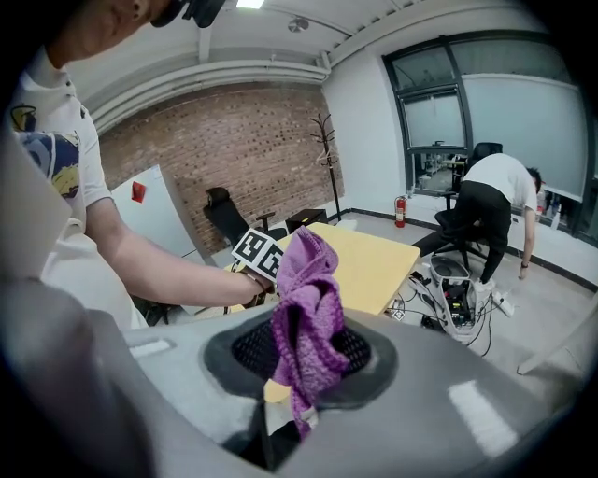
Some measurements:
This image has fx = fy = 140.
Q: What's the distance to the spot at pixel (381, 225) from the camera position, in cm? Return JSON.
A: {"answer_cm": 210.0}
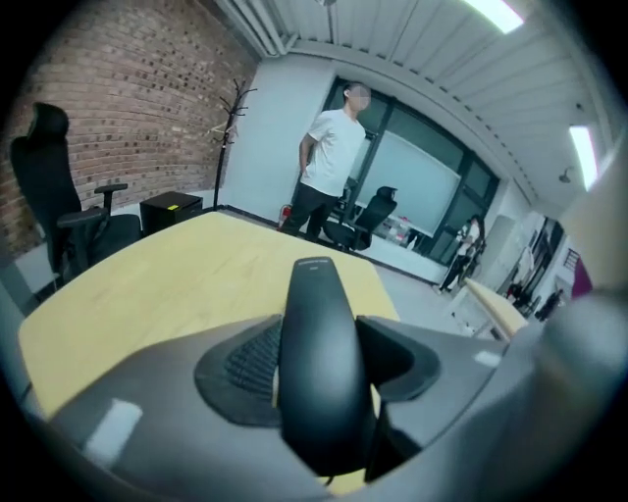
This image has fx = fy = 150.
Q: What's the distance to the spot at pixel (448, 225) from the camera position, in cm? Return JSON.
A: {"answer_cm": 219.2}
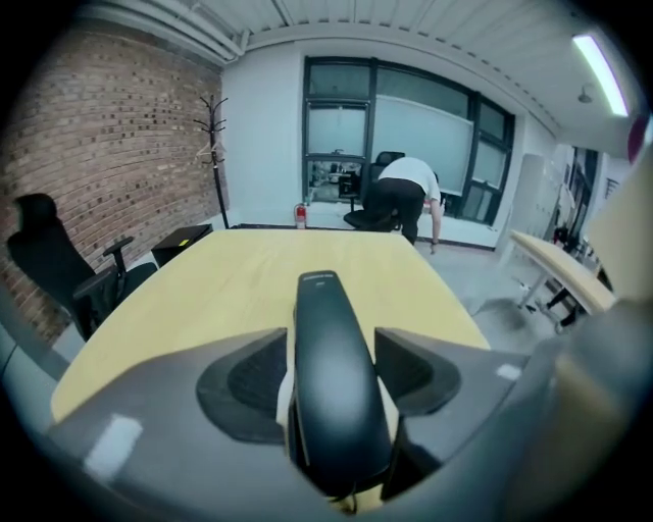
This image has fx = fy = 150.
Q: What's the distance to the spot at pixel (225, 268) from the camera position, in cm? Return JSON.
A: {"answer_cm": 26.5}
